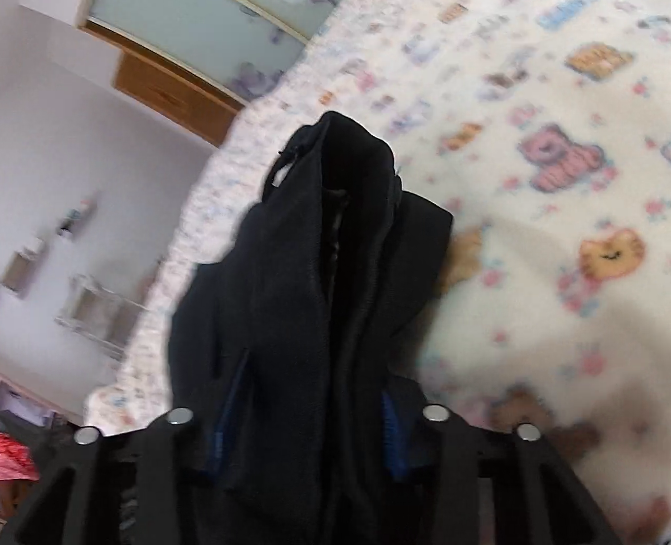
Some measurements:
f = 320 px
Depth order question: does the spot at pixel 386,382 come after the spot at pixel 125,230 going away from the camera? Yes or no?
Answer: No.
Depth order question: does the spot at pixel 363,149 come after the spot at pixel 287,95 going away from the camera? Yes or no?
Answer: No.
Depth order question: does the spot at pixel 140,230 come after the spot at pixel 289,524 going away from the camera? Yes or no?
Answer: Yes.
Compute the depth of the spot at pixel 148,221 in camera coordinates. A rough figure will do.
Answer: 2500mm.
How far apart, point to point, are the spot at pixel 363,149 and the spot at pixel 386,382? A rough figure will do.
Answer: 97mm.
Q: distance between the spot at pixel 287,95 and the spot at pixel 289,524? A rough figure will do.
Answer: 927mm.
